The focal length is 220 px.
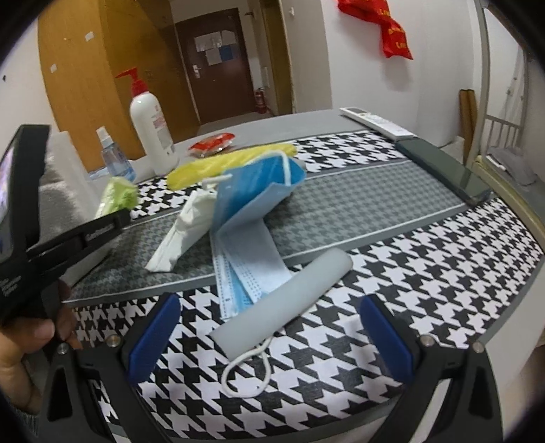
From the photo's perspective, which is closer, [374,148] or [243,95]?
[374,148]

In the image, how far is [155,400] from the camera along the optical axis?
0.298 ft

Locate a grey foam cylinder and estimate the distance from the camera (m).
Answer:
(287,295), 0.132 m

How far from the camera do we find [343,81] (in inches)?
41.33

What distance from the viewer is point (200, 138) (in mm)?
442

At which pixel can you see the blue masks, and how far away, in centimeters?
(248, 239), 18.1 centimeters

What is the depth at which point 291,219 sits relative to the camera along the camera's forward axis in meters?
0.204

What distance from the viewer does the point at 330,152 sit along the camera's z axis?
0.298 m

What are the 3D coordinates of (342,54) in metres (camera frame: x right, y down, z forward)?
(0.412, -0.986, 0.933)

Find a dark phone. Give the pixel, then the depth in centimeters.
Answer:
[445,168], 21.9 centimeters

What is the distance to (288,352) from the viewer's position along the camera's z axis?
11.5 centimetres

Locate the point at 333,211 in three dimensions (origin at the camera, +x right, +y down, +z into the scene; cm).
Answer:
(5.9, -1.0, 20.4)

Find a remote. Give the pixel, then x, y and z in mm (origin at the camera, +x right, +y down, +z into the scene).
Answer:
[378,123], at (197, -185, 336)

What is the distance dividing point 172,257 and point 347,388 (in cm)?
16.8

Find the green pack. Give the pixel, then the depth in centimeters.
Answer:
[117, 197], 18.4 centimeters

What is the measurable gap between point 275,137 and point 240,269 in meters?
0.280

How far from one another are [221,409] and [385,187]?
0.844 ft

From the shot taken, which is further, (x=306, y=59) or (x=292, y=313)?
(x=306, y=59)

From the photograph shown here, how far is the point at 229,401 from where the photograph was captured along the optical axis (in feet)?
0.308

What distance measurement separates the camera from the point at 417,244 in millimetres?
158

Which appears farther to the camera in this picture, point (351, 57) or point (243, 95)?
point (243, 95)

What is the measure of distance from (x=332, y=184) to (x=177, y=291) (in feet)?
0.639
